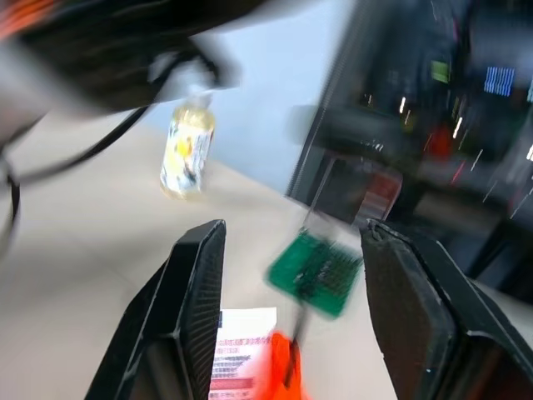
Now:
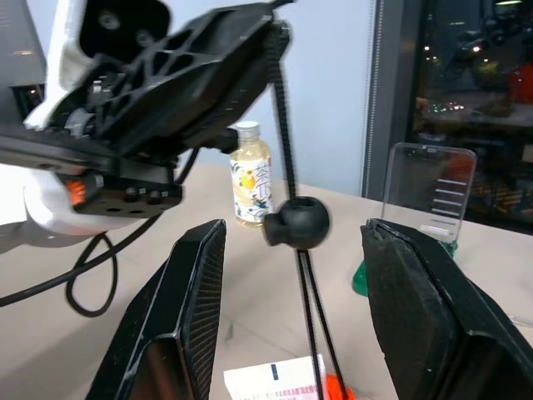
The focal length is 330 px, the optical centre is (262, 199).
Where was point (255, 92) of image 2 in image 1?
moved
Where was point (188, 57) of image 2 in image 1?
moved
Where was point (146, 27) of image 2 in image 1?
out of view
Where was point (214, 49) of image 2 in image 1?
out of view
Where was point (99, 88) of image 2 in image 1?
out of view
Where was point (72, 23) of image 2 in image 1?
out of view
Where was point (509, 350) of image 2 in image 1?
on the gripper
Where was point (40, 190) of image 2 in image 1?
out of view
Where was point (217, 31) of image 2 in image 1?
moved
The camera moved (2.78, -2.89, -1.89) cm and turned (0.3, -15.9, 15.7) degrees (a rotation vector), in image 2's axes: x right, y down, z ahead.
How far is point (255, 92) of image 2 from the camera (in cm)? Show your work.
Same point in image 1: it moved, so can't triangulate
Depth ≈ 10.1 cm
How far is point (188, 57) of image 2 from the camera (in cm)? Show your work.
Same point in image 1: it moved, so can't triangulate
Depth ≈ 9.4 cm
